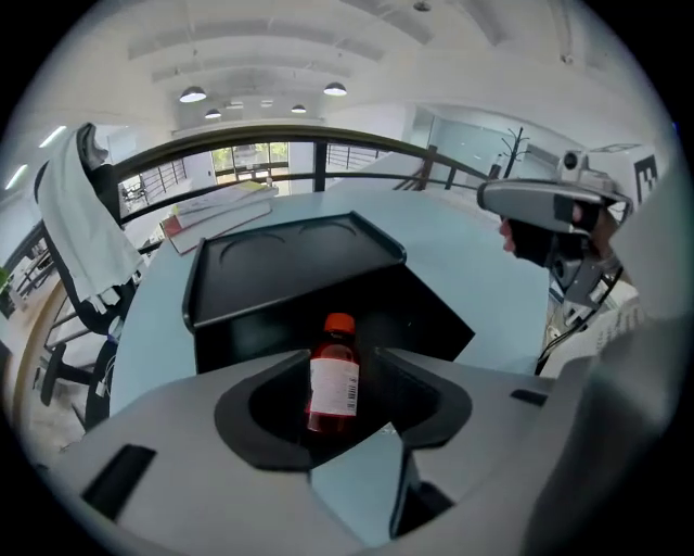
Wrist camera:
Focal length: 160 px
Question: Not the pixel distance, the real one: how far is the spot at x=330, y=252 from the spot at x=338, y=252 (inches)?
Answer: 0.4 inches

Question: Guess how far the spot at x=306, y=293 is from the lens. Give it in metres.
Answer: 0.151 metres

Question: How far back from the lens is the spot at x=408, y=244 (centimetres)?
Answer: 43.4 centimetres

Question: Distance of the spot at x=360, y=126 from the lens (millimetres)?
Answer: 4192 millimetres

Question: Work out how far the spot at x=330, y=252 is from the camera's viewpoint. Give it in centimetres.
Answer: 20.0 centimetres

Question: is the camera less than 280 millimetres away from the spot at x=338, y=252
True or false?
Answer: true

